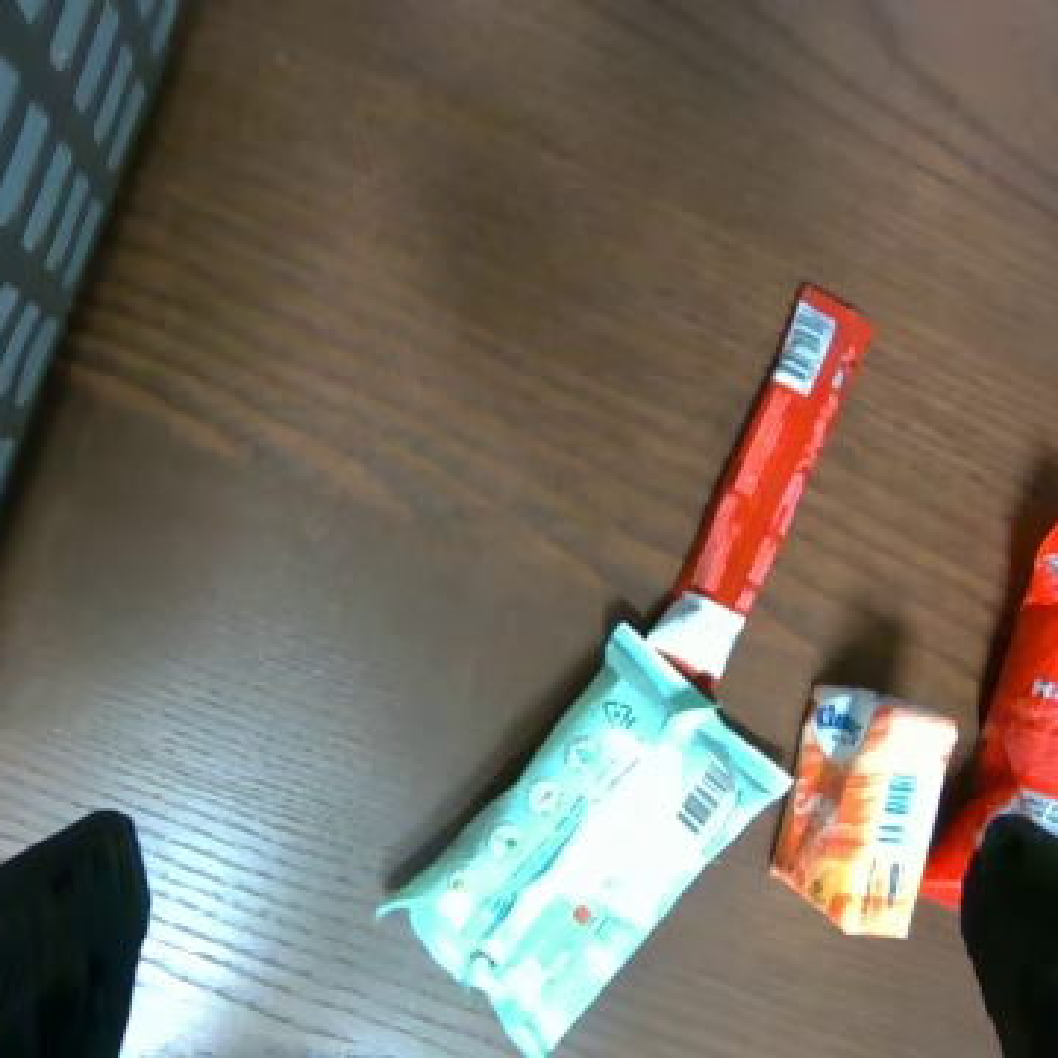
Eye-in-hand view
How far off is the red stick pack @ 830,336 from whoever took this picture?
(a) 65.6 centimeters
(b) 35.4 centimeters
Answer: b
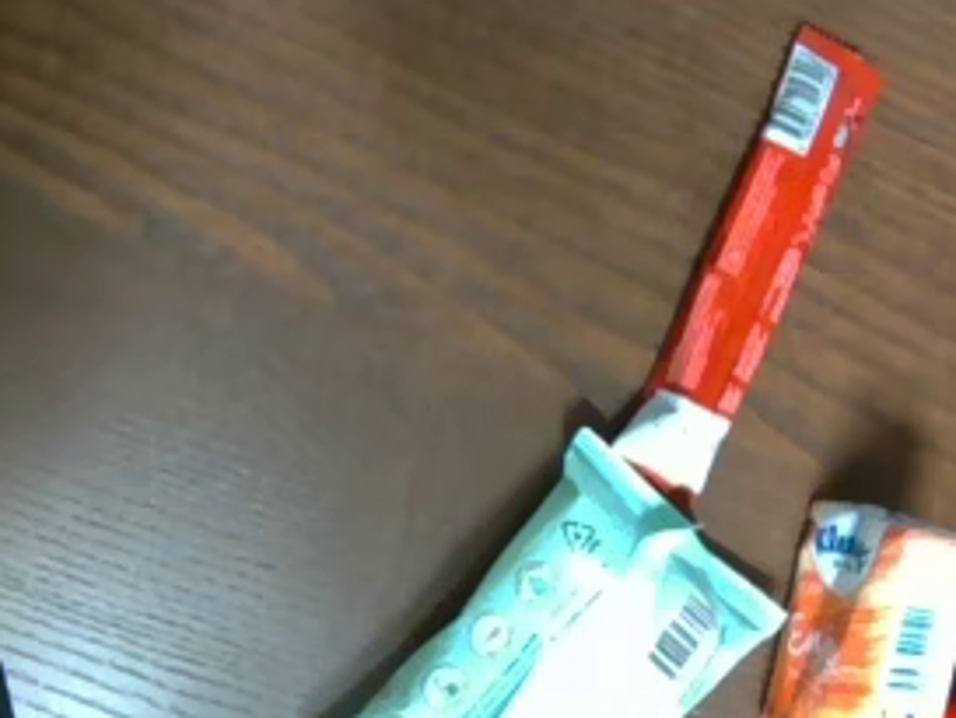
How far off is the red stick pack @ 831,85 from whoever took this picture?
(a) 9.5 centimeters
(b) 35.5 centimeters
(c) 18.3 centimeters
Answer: b
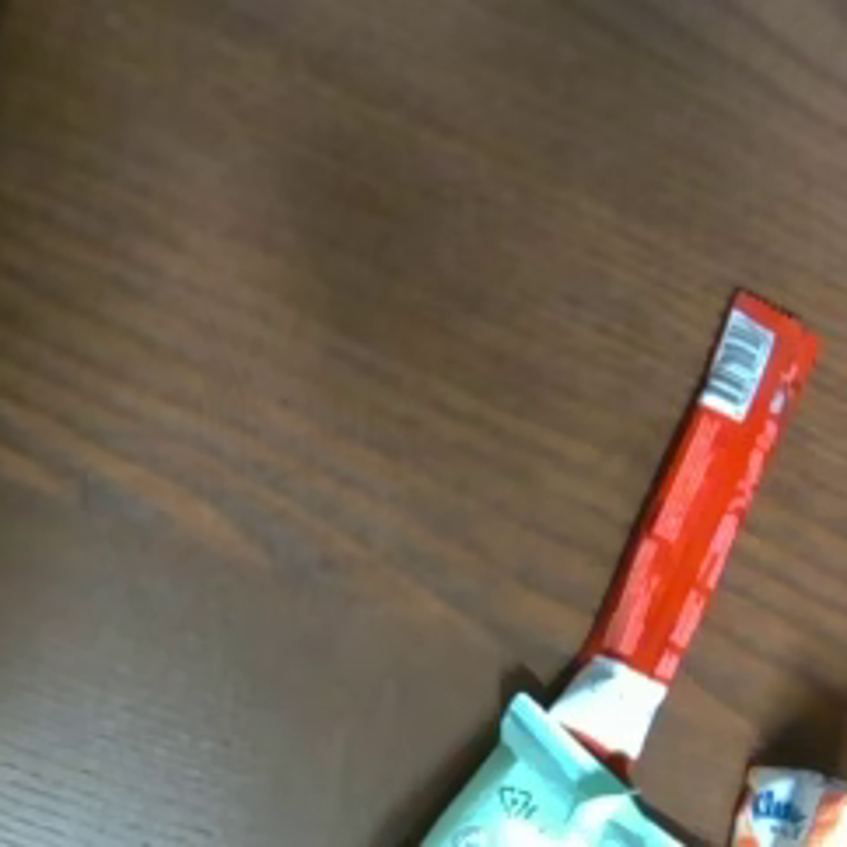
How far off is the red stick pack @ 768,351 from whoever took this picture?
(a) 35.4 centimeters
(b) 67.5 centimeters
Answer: a
